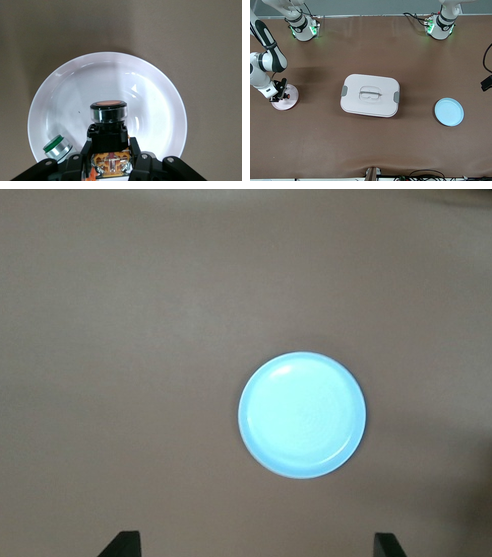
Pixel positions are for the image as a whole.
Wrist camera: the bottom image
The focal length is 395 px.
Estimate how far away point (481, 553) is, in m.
0.586
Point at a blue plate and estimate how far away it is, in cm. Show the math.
Pixel: (302, 414)
Opposite edges: (237, 415), (365, 415)
Size in pixels = 365 - 237 = 128 px
Real size ≈ 18.8 cm
Depth = focal length × real size / size in pixels = 395 × 18.8 / 128 = 58.0 cm
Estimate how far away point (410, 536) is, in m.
0.594
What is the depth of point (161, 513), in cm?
62.8
